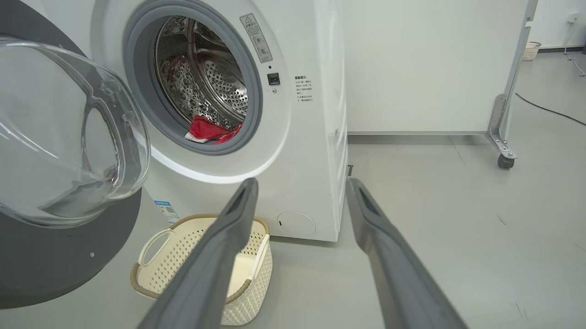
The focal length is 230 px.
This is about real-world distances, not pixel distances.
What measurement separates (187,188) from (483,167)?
0.989 meters

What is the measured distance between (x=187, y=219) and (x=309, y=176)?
1.152ft

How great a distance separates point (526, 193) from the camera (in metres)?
0.639

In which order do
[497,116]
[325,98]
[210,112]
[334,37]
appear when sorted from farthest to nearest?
[497,116], [210,112], [334,37], [325,98]

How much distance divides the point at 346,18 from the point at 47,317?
128.6cm

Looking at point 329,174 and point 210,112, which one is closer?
point 329,174

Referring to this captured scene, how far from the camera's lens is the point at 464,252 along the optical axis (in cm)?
52.5

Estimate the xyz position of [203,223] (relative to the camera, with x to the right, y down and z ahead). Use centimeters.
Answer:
(-24.2, 11.4, 60.4)

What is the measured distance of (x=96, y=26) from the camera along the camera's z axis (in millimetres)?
443

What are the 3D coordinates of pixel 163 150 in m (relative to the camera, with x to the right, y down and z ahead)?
(-0.346, -0.081, 0.596)

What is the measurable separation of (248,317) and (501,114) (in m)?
1.078

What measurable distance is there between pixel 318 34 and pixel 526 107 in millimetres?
1443

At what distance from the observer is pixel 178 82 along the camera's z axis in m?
0.603

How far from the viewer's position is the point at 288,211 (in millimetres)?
572

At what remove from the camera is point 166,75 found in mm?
579

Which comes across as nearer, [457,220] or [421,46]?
[457,220]

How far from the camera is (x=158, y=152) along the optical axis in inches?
23.60

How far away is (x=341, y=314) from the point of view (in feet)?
1.515

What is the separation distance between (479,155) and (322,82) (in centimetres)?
82.9

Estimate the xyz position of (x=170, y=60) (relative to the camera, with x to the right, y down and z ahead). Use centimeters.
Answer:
(-31.9, -31.5, 57.8)

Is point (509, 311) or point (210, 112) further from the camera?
point (210, 112)

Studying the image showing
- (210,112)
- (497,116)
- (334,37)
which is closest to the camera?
(334,37)

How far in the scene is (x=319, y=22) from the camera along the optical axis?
349mm
